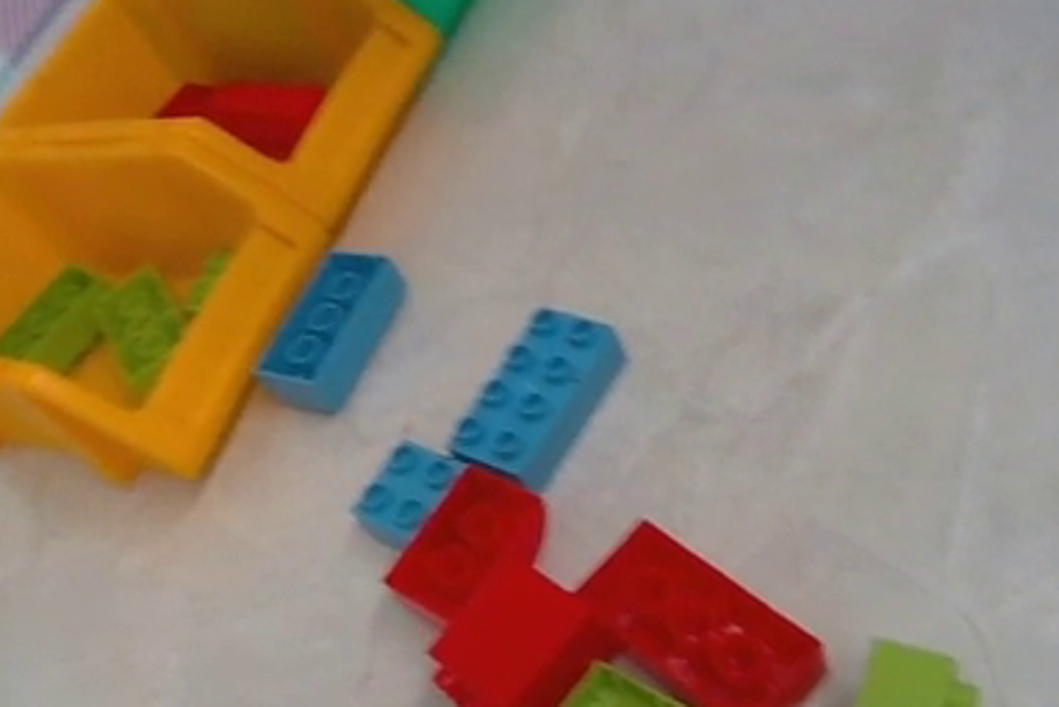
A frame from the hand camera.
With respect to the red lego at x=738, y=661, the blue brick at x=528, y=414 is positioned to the left in the frame.
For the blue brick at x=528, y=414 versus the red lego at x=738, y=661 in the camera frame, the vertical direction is up.
